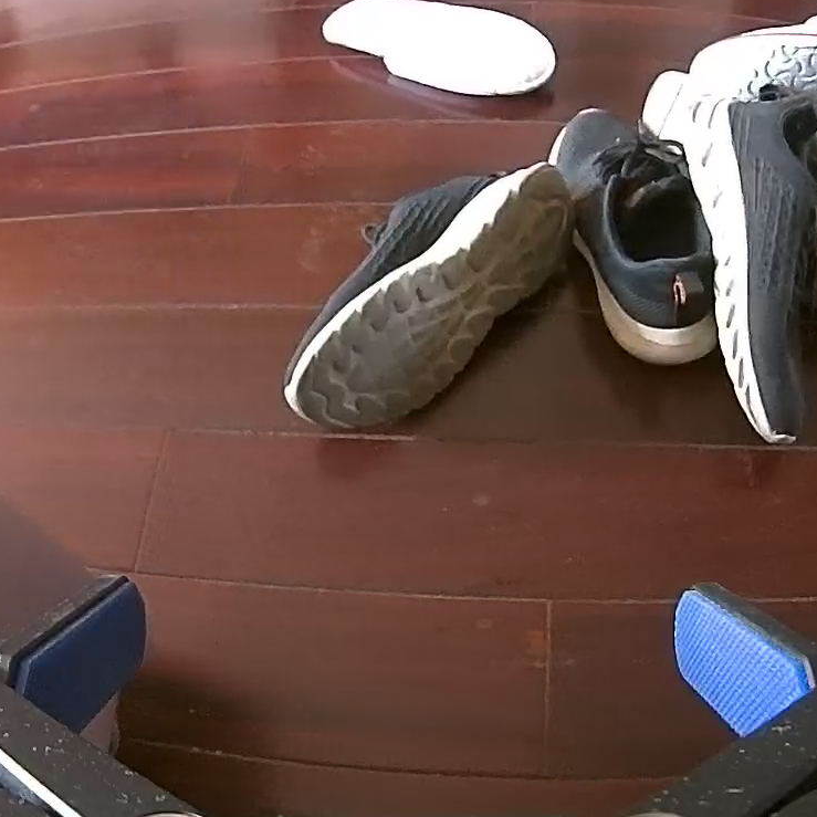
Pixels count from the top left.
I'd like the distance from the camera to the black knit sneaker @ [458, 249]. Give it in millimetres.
Somewhere near 564 millimetres.
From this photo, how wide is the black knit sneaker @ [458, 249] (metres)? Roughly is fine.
roughly 0.11 metres
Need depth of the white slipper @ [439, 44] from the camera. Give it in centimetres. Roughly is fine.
Roughly 79 centimetres from the viewpoint.
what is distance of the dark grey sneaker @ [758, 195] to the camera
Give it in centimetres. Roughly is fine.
52 centimetres, roughly.
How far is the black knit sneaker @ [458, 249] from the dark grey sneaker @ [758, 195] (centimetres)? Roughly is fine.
Close to 21 centimetres.
